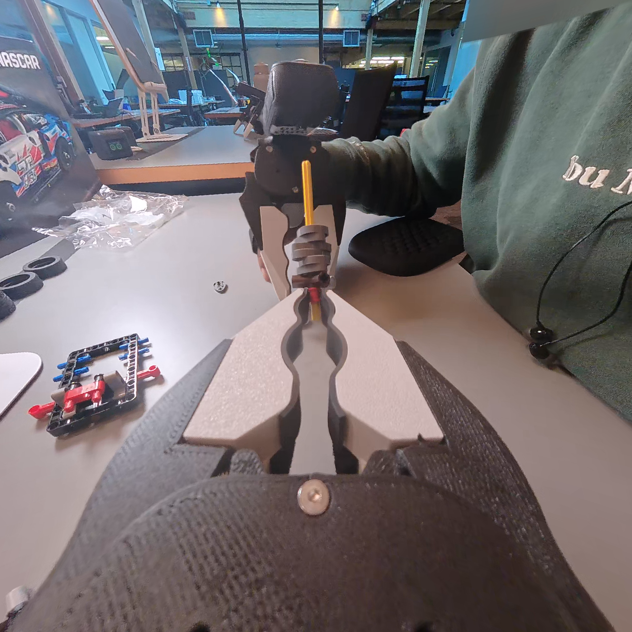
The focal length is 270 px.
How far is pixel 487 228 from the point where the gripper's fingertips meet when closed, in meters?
0.28

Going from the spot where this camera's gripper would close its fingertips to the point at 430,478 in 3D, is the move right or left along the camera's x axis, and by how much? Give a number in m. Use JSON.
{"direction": "right", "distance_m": 0.025}

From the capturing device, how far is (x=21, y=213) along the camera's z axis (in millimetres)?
433

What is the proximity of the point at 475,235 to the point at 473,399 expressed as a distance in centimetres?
22.7

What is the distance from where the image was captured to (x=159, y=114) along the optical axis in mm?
4114

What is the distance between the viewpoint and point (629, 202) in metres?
0.18

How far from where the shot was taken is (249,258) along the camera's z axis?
0.40 metres

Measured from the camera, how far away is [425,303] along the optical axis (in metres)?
0.30

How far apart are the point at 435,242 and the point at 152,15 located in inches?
301.89

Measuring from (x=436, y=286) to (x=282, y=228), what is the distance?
0.20 meters

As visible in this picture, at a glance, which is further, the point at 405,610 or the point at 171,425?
the point at 171,425

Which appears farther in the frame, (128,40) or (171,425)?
(128,40)

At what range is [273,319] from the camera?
0.348 ft

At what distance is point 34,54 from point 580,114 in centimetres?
75.6

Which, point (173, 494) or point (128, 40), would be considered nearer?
point (173, 494)

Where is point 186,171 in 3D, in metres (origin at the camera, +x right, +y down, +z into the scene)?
(-0.303, -0.336, 0.618)

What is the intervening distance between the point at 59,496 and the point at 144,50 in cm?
140.6

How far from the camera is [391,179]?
0.41m

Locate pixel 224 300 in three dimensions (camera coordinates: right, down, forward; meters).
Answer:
(-0.109, -0.019, 0.316)

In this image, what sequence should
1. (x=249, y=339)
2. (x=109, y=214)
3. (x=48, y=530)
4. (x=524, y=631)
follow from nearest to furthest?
(x=524, y=631), (x=249, y=339), (x=48, y=530), (x=109, y=214)

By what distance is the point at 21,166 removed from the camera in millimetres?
427

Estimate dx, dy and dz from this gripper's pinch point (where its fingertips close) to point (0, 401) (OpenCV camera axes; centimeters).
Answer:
(-25.2, 8.3, 5.9)

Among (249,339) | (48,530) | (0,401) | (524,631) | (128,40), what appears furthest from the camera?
(128,40)

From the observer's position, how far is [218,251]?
415 mm

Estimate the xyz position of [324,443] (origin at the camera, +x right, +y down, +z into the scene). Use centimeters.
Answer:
(0.6, 8.9, 18.5)

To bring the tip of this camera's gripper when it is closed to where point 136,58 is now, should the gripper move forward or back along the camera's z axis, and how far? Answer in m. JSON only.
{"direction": "forward", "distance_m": 0.715}
